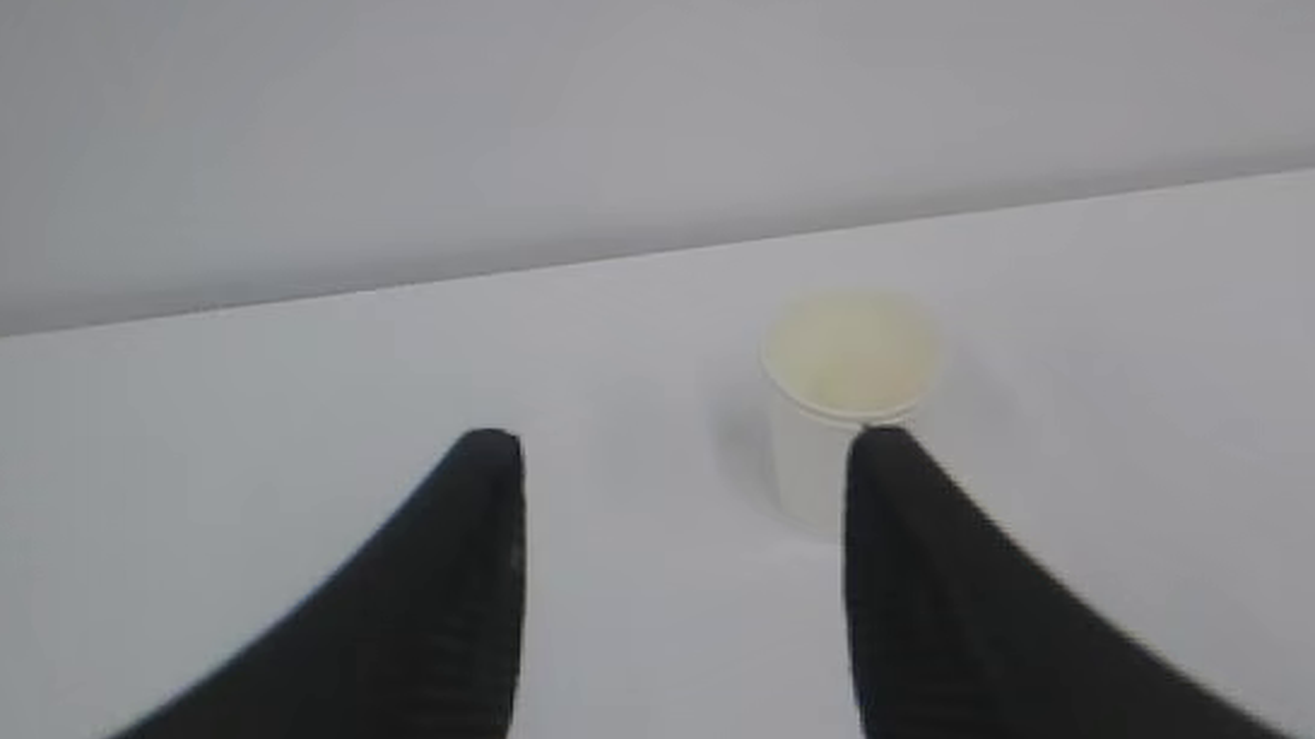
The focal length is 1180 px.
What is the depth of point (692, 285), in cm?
61.6
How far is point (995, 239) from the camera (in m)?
0.64
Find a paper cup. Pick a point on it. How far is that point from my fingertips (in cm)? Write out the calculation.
Where the fingertips would meet: pixel (686, 515), depth ≈ 12.0 cm
Paper cup: pixel (848, 357), depth ≈ 48.0 cm
Ahead = object depth - fingertip depth = 48.0 - 12.0 = 36.0 cm
Right of the fingertips ≈ 7.3 cm
Down from the fingertips ≈ 3.1 cm
Total distance = √(ahead² + right² + down²) = √(36.0² + 7.3² + 3.1²) = 36.9 cm
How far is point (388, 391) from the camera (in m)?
0.56
